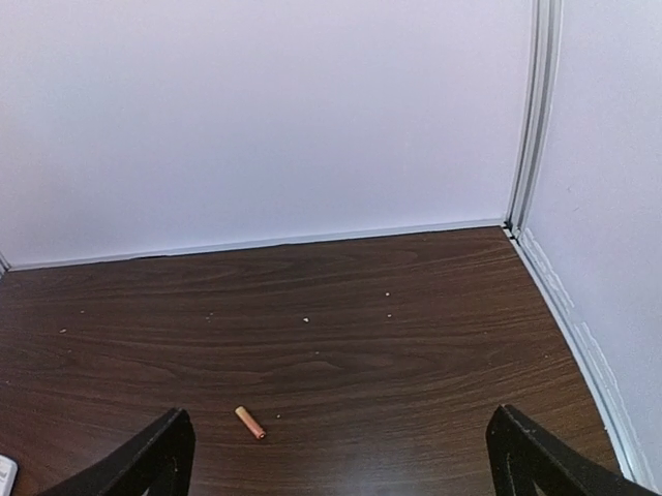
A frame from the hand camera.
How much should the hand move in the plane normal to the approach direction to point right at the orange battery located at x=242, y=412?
0.102 m to the left and 0.211 m down
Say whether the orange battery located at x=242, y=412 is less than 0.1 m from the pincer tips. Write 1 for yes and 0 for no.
0
